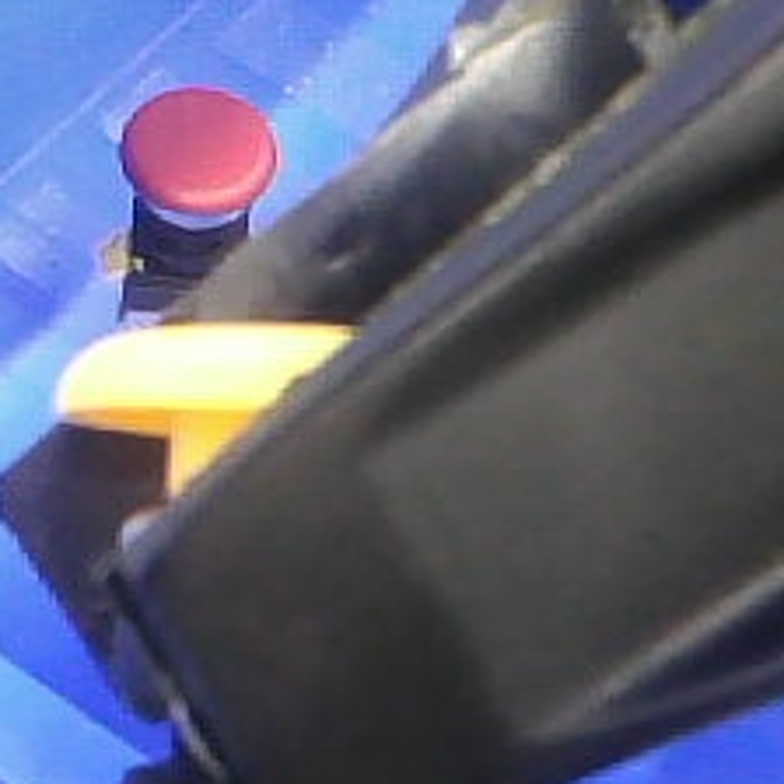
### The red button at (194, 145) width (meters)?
approximately 0.036 m

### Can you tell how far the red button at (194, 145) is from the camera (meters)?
approximately 0.414 m

